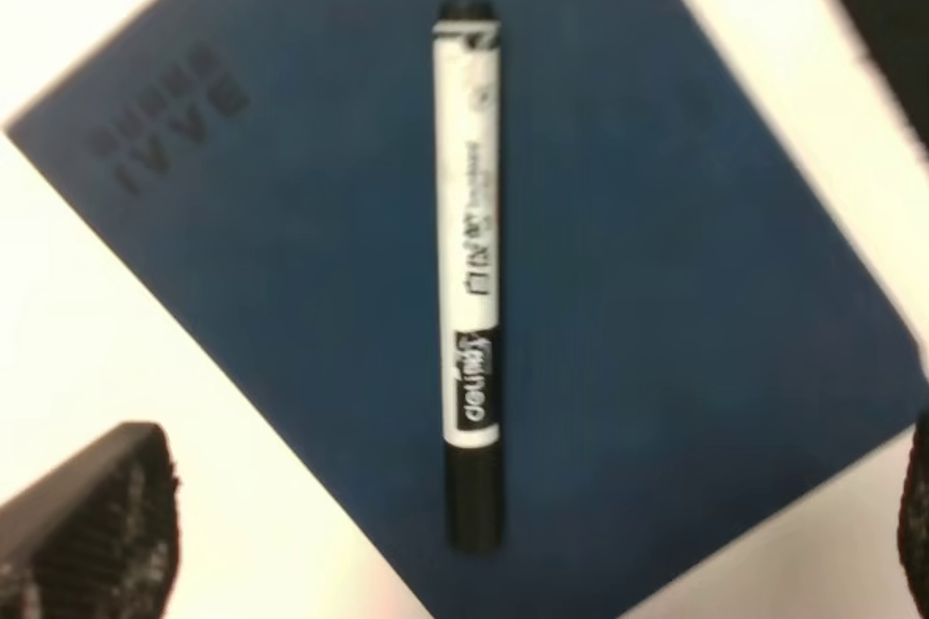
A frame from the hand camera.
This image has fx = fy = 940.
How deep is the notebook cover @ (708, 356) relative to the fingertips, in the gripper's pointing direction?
Close to 13.1 centimeters.

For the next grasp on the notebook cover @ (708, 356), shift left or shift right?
Hmm, right.

